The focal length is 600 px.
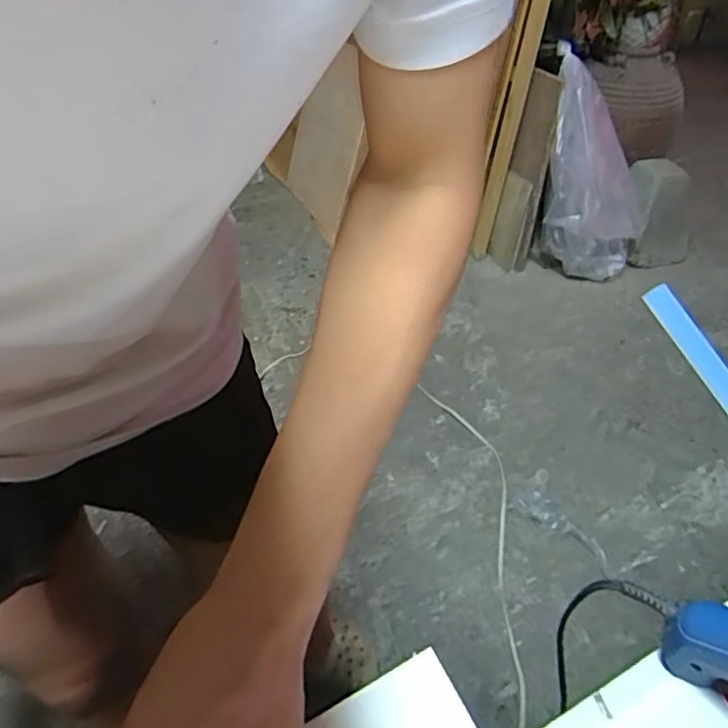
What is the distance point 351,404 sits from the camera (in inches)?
12.65

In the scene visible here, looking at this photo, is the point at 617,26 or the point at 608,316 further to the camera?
the point at 608,316

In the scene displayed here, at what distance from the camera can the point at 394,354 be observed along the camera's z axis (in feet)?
1.057

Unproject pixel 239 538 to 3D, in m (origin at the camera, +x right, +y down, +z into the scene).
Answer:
(-0.063, 0.083, 0.332)

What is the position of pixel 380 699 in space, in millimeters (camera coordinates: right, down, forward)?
(9, 163, 346)

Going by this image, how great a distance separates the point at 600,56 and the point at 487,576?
156.8 centimetres

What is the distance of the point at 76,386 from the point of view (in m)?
0.381

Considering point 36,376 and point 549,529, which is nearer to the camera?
point 36,376

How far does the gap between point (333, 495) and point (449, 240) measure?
14.3 cm

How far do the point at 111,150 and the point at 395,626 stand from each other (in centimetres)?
105.7

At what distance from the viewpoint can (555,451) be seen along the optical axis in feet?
4.601

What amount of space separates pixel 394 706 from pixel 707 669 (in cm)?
16.1

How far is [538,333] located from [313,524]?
1.463 m

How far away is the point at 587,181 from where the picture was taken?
1.542 meters

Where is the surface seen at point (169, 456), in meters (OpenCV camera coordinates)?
(-0.182, 0.078, 0.597)

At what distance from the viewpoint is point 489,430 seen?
1439mm

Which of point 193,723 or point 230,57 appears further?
point 193,723

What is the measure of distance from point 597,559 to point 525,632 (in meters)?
0.198

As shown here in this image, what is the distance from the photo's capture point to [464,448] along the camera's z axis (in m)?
1.386

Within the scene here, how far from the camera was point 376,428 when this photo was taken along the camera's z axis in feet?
1.076

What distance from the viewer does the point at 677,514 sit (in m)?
1.284

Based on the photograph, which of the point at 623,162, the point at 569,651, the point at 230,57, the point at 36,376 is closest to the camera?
the point at 230,57

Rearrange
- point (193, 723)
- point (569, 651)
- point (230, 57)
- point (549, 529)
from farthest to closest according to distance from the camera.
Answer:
point (549, 529) > point (569, 651) > point (193, 723) > point (230, 57)
